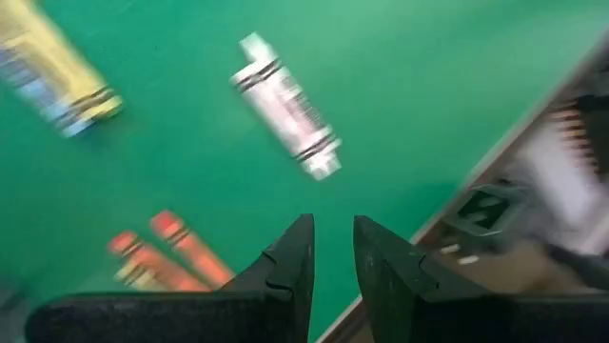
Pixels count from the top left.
Query: alignment move for the orange crayon at <172, 230>? Measure in centimeters. Digits only. Use signs: + is right and down.
Result: (-9.7, 4.6)
Query: What distance separates the orange crayon at <172, 230> from the camera? Measure in centimeters. Digits only.
Result: 19.8
